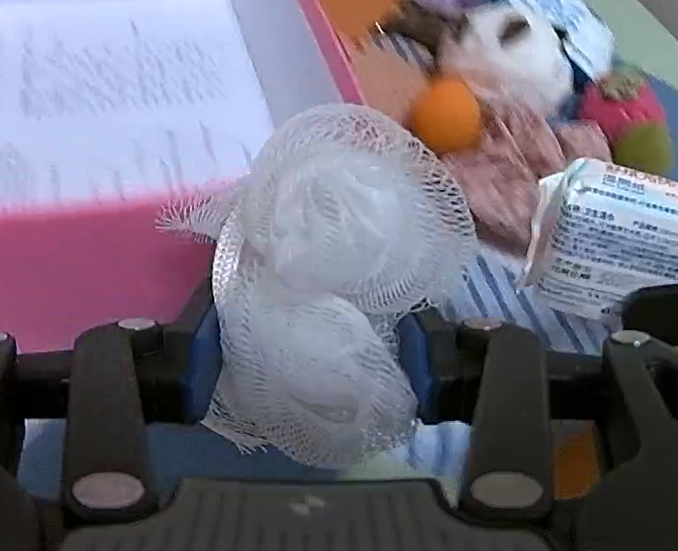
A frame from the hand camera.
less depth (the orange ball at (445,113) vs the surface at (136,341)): the surface at (136,341)
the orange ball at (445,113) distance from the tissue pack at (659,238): 221 millimetres
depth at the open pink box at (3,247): 201 millimetres
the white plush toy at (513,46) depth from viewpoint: 365 millimetres
